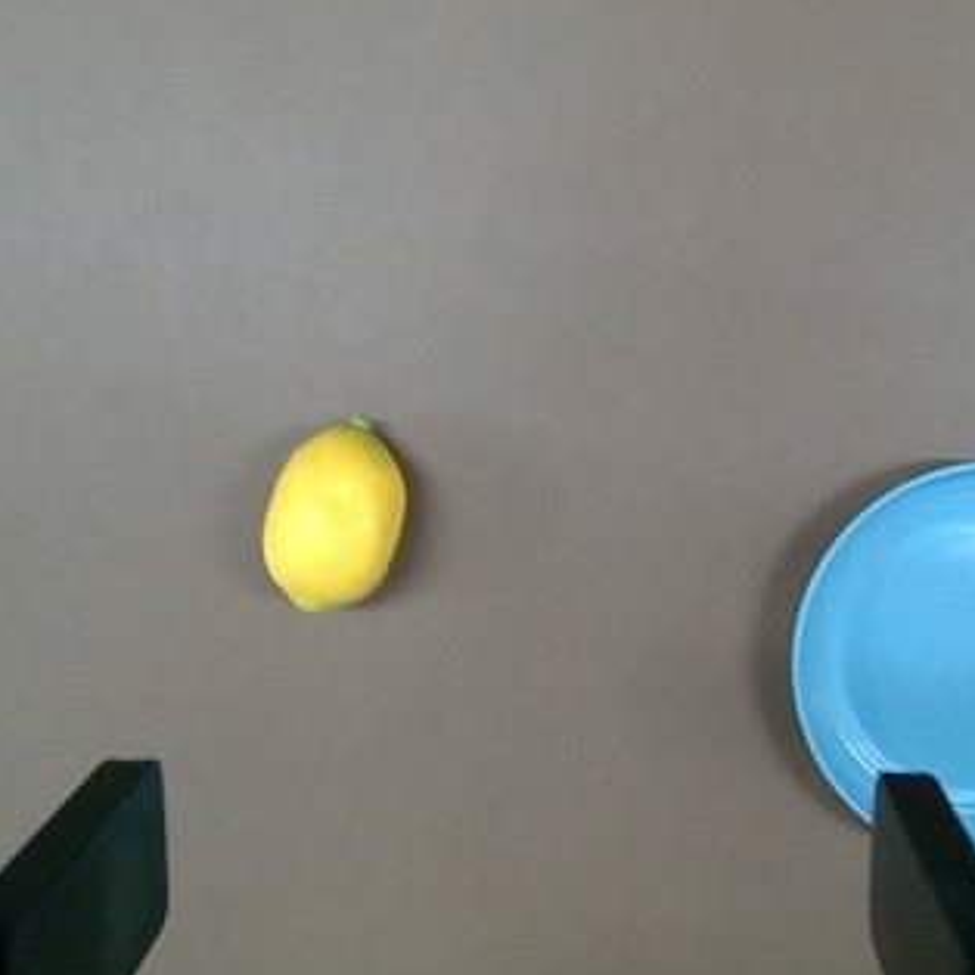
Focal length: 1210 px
To group a napkin with the lemon, which side of the photo, right or left, should it be placed on? left
To centre the lemon, which direction would be productive to pan, left or right? left
